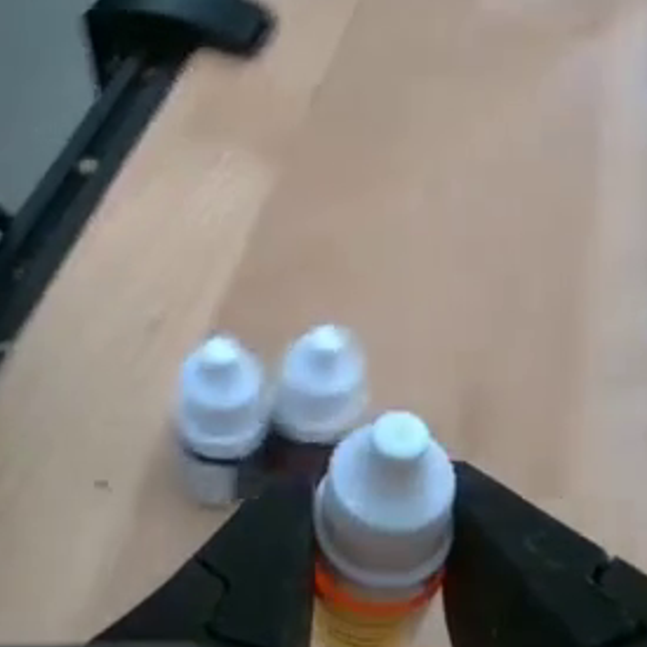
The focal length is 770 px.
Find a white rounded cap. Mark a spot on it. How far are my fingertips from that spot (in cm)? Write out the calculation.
Where the fingertips would meet: pixel (374, 491), depth: about 10.9 cm
White rounded cap: pixel (219, 403), depth: about 13.4 cm
Ahead = object depth - fingertip depth = 13.4 - 10.9 = 2.5 cm
Right of the fingertips: about -2.5 cm
Down from the fingertips: about -1.1 cm
Straight-line distance = sqrt(ahead^2 + right^2 + down^2) = sqrt(2.5^2 + (-2.5)^2 + (-1.1)^2) = 3.7 cm
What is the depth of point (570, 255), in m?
0.218
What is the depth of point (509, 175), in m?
0.235
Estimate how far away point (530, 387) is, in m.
0.192
